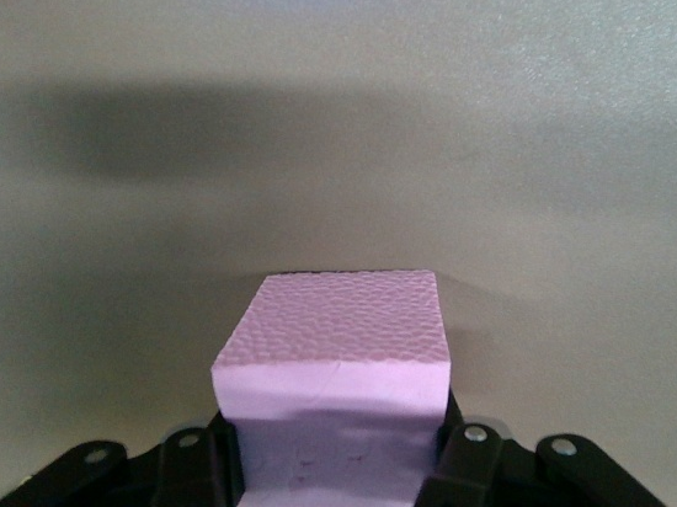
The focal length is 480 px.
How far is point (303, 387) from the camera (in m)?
0.12
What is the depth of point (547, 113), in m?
0.15
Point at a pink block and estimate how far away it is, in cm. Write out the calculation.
Position in the image: (331, 372)
Edges: (214, 388), (448, 388)
Apparent size = 448 - 214 = 234 px
Real size ≈ 5.7 cm
Distance from the camera = focal length · real size / apparent size = 480 · 5.7 / 234 = 11.7 cm
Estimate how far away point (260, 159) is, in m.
0.17
